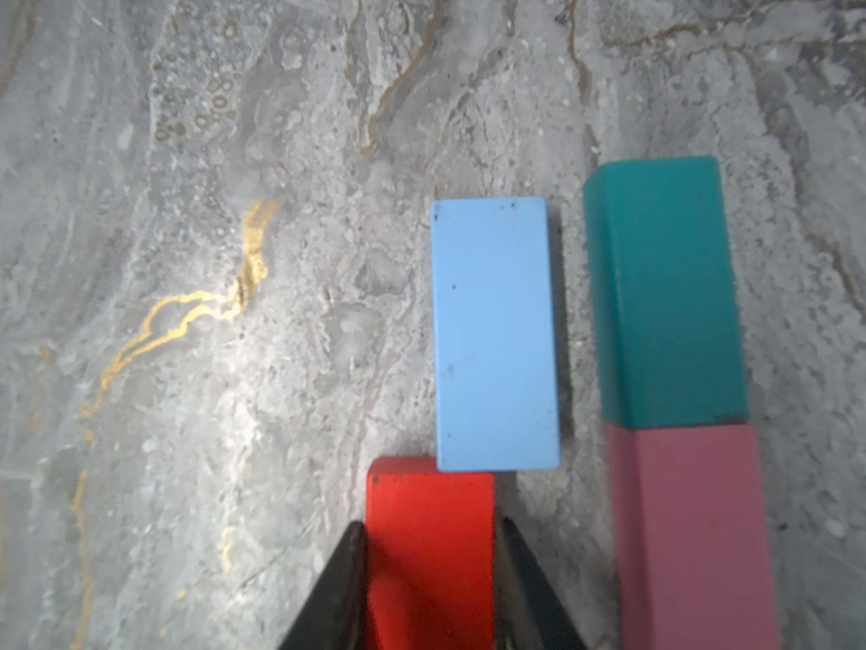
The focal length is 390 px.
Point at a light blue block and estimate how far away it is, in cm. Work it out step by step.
Position in the image: (495, 347)
Edge pixels: (434, 336), (553, 332)
Apparent size = sqrt((553 - 434)^2 + (336 - 332)^2) = 119 px
True size ≈ 2.7 cm
Distance = focal length * true size / apparent size = 390 * 2.7 / 119 = 8.8 cm
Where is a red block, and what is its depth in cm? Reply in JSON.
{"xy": [429, 511], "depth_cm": 8.5}
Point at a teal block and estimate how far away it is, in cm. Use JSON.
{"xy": [663, 286], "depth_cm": 9.0}
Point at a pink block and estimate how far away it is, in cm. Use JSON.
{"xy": [687, 489], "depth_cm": 8.7}
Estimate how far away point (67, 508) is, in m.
0.097
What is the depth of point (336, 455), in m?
0.100
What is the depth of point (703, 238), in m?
0.091
